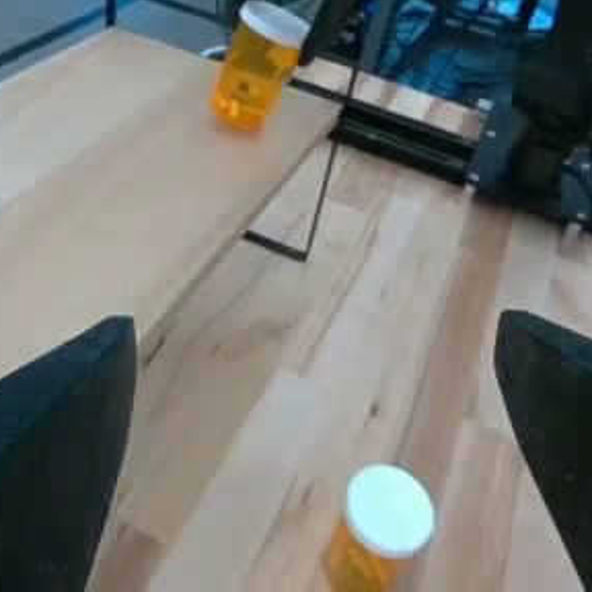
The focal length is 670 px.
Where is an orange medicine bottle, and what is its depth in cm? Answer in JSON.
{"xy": [387, 523], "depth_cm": 32.0}
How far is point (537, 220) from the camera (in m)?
0.672
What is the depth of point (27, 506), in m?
0.068
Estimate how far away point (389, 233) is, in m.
0.618
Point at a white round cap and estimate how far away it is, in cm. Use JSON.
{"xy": [270, 19], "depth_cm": 38.2}
